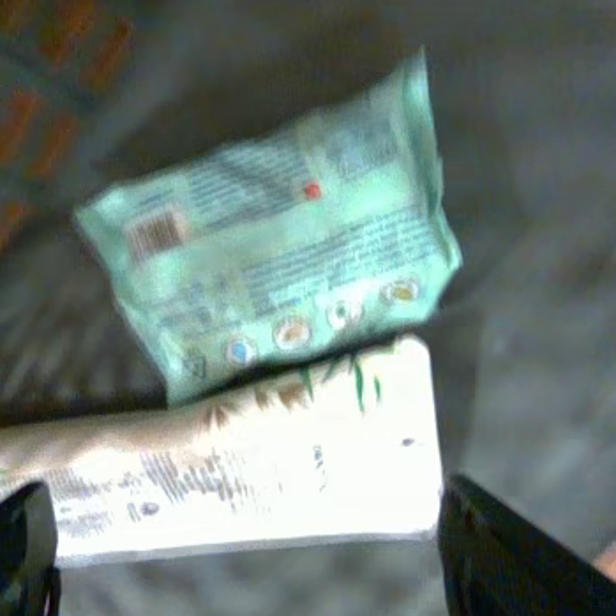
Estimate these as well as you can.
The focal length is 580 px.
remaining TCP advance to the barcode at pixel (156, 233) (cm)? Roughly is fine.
Approx. 12 centimetres
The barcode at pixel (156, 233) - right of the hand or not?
Nope
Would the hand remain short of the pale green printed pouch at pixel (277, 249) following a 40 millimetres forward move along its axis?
Yep
